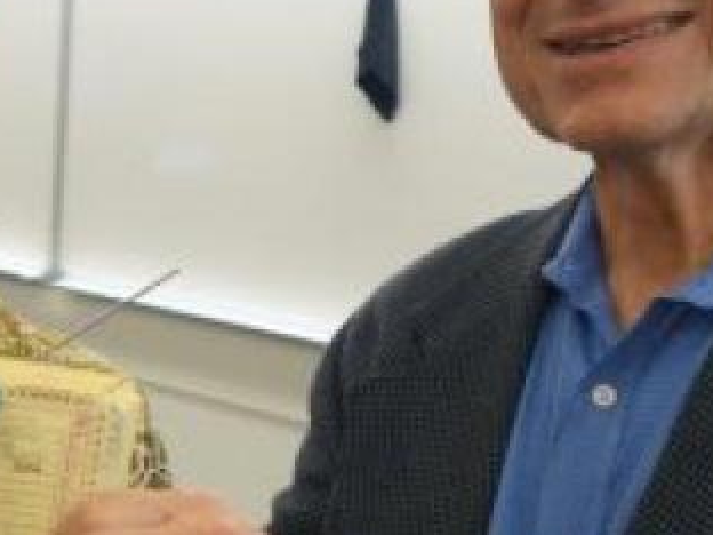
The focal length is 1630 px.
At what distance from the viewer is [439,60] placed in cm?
263

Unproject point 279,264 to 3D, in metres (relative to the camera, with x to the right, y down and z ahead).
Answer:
(-0.14, -0.01, 2.88)

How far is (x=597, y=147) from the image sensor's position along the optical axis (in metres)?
1.07

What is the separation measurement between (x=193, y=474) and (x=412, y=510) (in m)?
2.01

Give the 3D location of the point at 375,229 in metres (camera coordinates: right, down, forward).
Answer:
(0.03, -0.06, 2.74)

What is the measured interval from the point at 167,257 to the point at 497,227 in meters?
1.81

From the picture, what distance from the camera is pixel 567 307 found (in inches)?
45.4

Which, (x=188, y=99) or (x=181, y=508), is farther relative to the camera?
(x=188, y=99)

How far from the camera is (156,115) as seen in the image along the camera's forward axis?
9.88ft

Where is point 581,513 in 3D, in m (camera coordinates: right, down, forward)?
(0.14, 0.15, 1.03)

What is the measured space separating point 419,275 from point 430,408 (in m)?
0.16

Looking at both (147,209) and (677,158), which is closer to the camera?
(677,158)

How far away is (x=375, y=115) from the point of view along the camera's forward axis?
8.91ft

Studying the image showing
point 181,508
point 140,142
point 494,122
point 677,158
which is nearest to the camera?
point 181,508

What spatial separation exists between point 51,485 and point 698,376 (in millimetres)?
413

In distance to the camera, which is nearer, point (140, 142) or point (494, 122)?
point (494, 122)

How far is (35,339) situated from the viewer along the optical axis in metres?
1.20

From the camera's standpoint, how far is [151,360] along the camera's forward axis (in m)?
3.09

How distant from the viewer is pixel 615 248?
114 cm

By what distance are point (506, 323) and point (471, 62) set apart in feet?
4.86

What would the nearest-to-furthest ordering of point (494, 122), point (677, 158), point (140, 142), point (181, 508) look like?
point (181, 508) < point (677, 158) < point (494, 122) < point (140, 142)

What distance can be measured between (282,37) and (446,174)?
41cm

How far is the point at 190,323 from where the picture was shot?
301 centimetres
